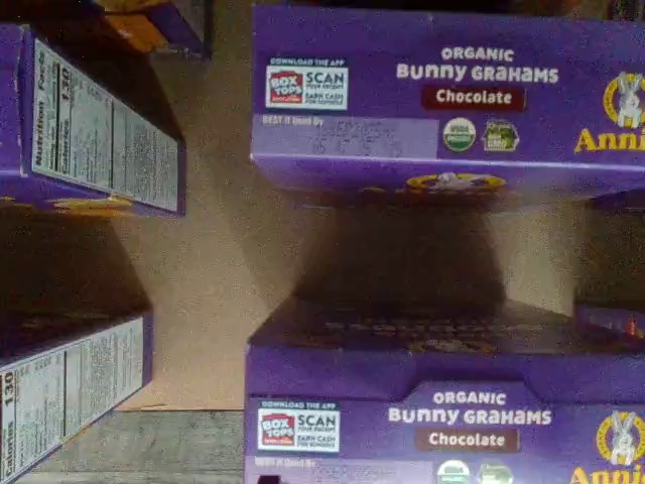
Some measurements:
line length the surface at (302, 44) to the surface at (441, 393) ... 4.4 inches.
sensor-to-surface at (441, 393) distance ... 7.1 inches.
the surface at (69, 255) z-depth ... 15.1 inches.
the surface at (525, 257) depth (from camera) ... 15.1 inches.
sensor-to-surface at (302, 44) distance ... 7.2 inches.
